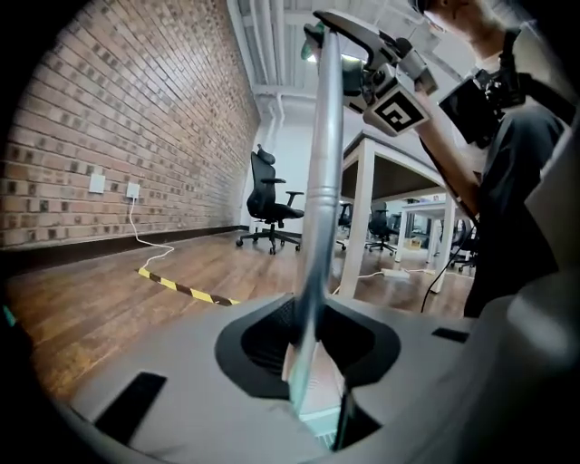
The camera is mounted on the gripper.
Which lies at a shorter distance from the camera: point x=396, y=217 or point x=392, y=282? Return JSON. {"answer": "point x=392, y=282"}
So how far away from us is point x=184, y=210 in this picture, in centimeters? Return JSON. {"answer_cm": 103.4}
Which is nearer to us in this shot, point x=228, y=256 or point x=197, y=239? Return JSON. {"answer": "point x=228, y=256"}
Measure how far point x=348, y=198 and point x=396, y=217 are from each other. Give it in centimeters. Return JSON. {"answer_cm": 174.7}
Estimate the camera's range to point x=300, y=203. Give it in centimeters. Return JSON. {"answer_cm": 235.5}
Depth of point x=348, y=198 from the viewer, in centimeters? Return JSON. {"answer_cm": 132.2}
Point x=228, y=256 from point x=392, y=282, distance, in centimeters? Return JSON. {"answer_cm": 117.0}
